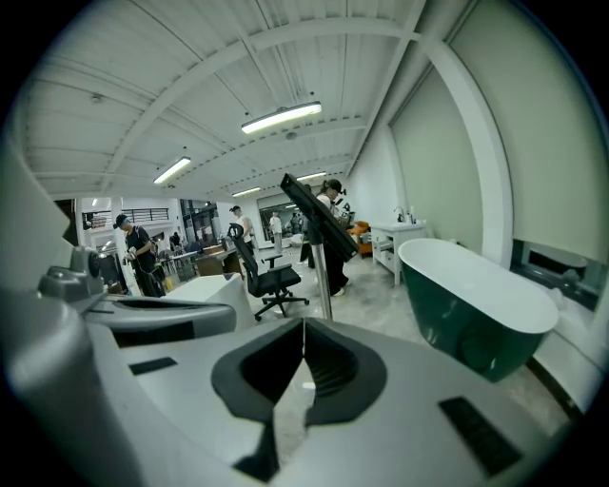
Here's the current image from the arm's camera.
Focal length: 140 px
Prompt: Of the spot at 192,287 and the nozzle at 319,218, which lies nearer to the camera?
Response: The nozzle at 319,218 is closer to the camera.

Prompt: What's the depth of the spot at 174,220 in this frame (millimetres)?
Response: It's 4362 millimetres away.

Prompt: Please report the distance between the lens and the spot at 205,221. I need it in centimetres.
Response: 456.4 centimetres or so.

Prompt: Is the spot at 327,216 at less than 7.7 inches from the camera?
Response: No

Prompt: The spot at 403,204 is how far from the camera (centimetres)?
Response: It's roughly 216.2 centimetres from the lens.

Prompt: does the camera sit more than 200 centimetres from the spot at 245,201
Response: Yes

